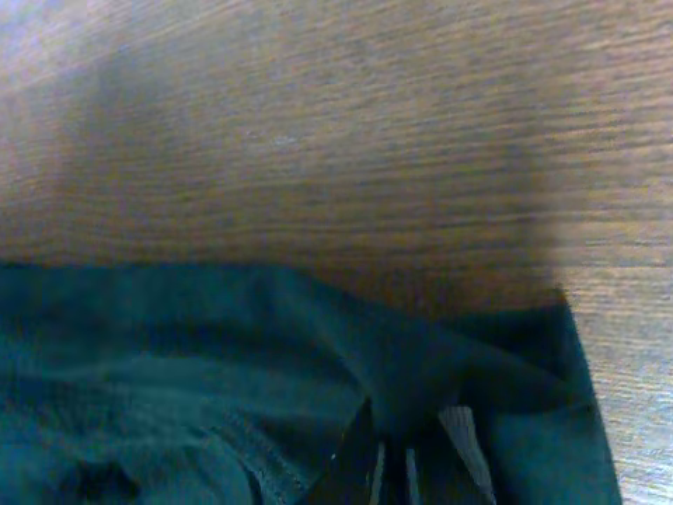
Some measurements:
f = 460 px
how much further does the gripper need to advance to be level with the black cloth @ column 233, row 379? 3.1 inches
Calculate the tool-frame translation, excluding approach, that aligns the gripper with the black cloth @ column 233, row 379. Left 2.7 inches, down 2.3 inches
